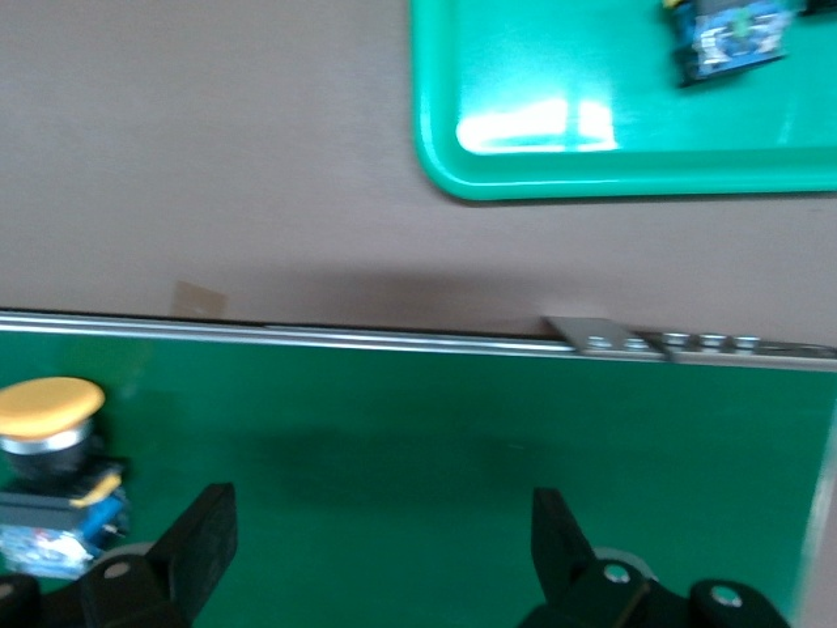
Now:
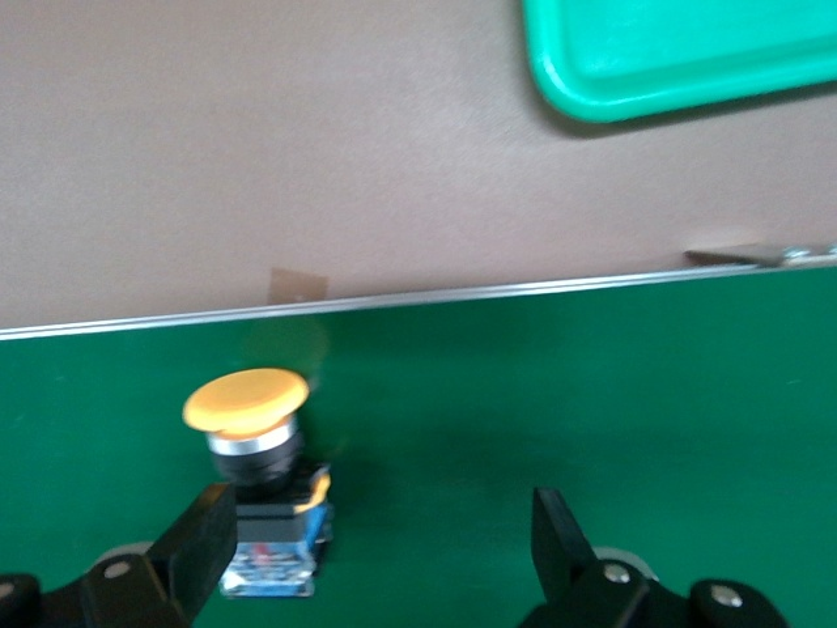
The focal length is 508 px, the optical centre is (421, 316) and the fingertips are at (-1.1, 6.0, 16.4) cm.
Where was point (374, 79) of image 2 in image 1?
[286, 126]
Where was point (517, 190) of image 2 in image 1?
[399, 242]
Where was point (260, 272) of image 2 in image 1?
[166, 283]
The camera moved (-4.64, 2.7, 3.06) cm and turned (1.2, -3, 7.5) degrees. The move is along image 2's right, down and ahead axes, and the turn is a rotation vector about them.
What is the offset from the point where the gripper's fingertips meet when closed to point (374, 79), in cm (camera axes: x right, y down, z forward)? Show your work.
Same point in image 1: (286, 126)
Lens distortion: small
Corrected for the turn = (286, 126) rotated by (-1.2, 3, -7.5) degrees = (293, 158)
Shift in x = 293 - 374 = -81 px
Pixels from centre = 293 - 421 = -128 px
Depth = (focal length * move right - pixels from centre * move ahead) / shift = (508 * (-4.64) - (-128) * 3.06) / (-81) = (-2357.12 - (-391.68)) / (-81) = -1965.44 / (-81) = 24.3 cm
Right of the camera = (x - centre x) * depth / focal length = (374 - 421) * 24.3 / 508 = -2.2 cm
Down from the camera = (y - centre y) * depth / focal length = (79 - 316) * 24.3 / 508 = -11.3 cm
From the fingertips = (right, down, depth) - fingertips = (-2.2, -11.3, 24.3) - (-1.1, 6.0, 16.4) = (-1.1, -17.3, 7.9) cm
Would the fingertips close on that exact spot? no
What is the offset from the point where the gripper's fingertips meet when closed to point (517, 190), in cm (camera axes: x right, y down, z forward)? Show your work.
Same point in image 1: (399, 242)
Lens distortion: small
Corrected for the turn = (399, 242) rotated by (-1.2, 3, -7.5) degrees = (417, 255)
Shift in x = 417 - 517 = -100 px
Pixels from centre = 417 - 421 = -4 px
Depth = (focal length * move right - pixels from centre * move ahead) / shift = (508 * (-4.64) - (-4) * 3.06) / (-100) = (-2357.12 - (-12.24)) / (-100) = -2344.88 / (-100) = 23.4 cm
Right of the camera = (x - centre x) * depth / focal length = (517 - 421) * 23.4 / 508 = 4.4 cm
Down from the camera = (y - centre y) * depth / focal length = (190 - 316) * 23.4 / 508 = -5.8 cm
From the fingertips = (right, down, depth) - fingertips = (4.4, -5.8, 23.4) - (-1.1, 6.0, 16.4) = (5.5, -11.8, 7.0) cm
Would the fingertips close on that exact spot? no
